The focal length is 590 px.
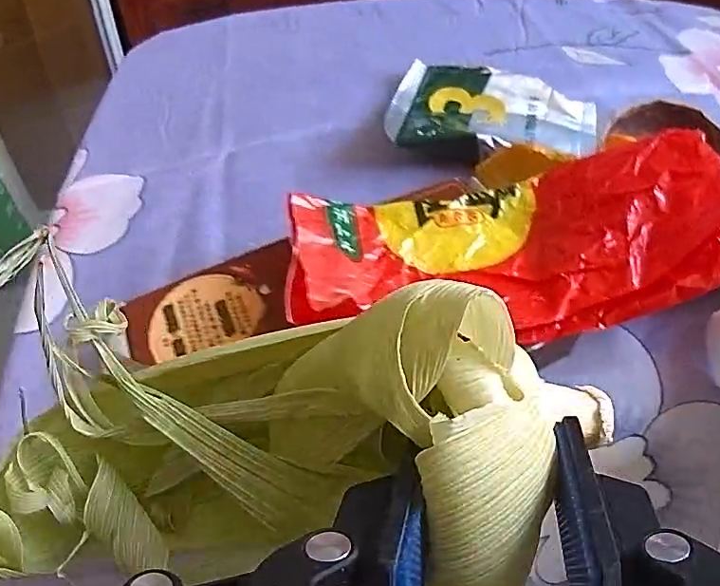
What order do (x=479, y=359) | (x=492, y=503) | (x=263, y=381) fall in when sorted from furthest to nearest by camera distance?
1. (x=263, y=381)
2. (x=479, y=359)
3. (x=492, y=503)

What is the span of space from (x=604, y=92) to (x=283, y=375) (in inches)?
12.48

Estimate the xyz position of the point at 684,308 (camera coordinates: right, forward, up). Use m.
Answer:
(0.150, 0.241, -0.007)

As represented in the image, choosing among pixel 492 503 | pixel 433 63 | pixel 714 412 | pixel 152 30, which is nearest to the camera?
pixel 492 503

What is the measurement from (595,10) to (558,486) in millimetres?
474

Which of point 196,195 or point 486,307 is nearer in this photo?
point 486,307

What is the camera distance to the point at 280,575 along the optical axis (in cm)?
7.4

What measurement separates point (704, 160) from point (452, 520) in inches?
7.96

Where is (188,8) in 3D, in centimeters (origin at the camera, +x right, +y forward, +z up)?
(-42.1, 118.1, 63.2)

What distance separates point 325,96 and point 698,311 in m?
0.264

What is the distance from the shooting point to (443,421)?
0.101 m

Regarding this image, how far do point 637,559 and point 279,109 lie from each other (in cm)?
34.8

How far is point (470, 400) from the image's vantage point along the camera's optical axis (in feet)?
0.352

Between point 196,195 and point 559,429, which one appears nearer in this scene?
point 559,429

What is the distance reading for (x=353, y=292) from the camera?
0.214 m

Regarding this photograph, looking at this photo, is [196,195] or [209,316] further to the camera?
[196,195]

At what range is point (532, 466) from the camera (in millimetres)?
99

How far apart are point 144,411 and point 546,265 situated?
0.519 ft

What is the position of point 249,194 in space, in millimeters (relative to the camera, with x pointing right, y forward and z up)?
(-63, 316, 53)

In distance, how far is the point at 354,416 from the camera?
0.132 m

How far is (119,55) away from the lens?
1.204 m

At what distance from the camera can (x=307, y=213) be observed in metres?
0.236

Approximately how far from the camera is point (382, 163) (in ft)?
1.057
